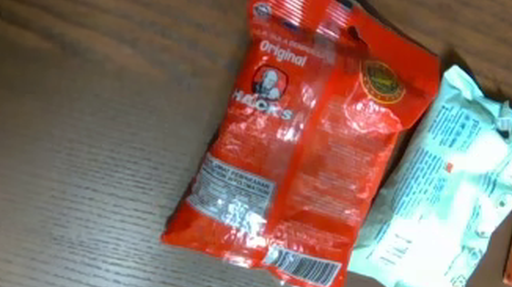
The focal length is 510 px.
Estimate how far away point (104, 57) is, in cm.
27.9
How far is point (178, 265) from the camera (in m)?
0.310
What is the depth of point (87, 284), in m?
0.307
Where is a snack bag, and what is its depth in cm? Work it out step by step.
Location: (335, 90)
Edge pixels: (257, 268), (358, 6)
Apparent span = sqrt((358 - 257)^2 + (268 - 6)^2) = 281 px
Actual span ≈ 15.1 cm
Distance = focal length * actual span / apparent span = 510 * 15.1 / 281 = 27.4 cm
